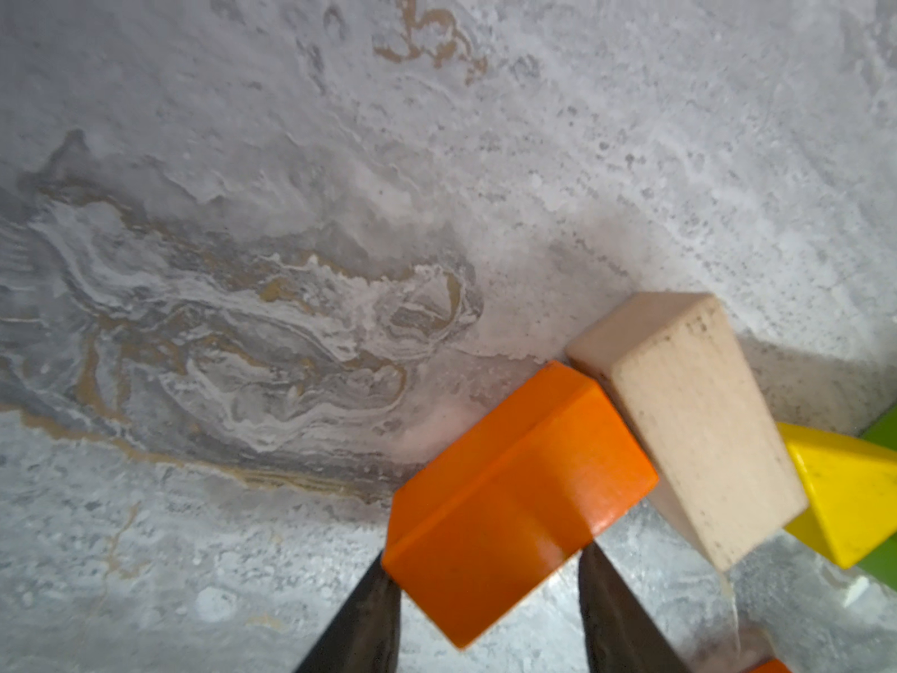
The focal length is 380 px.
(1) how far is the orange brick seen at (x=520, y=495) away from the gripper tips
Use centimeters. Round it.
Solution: 3 centimeters
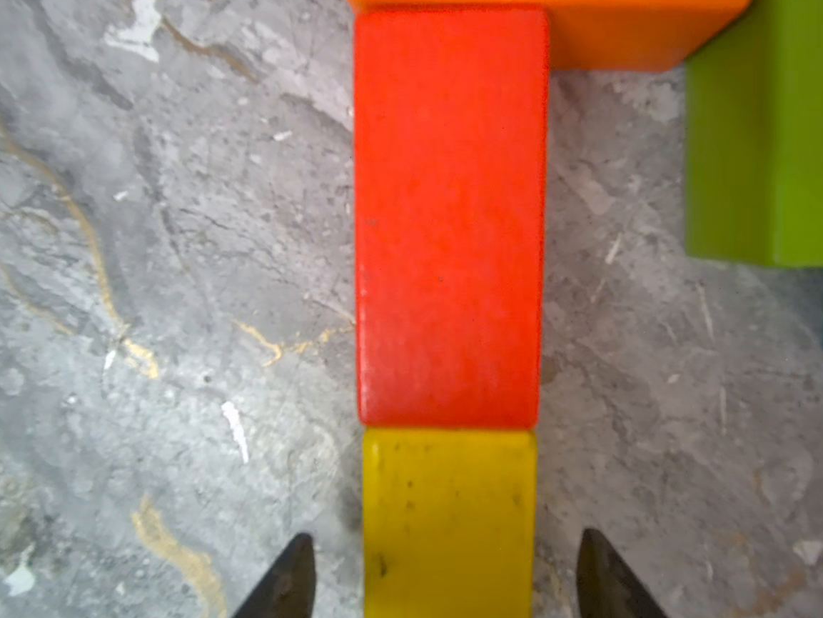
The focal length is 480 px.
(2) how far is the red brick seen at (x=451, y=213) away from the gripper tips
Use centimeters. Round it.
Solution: 6 centimeters
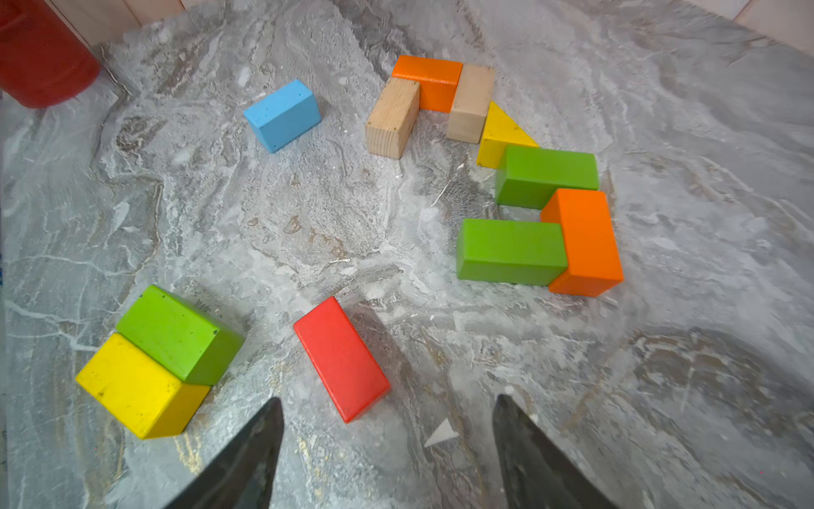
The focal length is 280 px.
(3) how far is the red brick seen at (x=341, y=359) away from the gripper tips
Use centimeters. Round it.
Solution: 6 centimeters
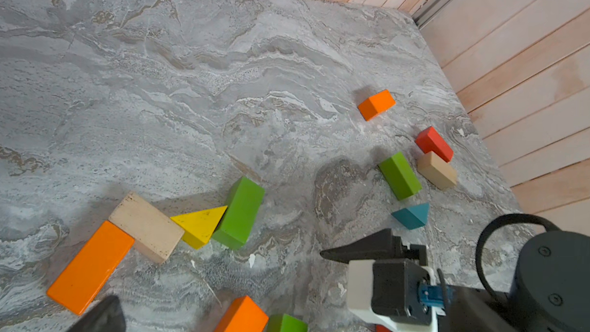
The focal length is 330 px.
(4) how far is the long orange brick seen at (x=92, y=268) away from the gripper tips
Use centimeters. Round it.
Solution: 22 centimeters
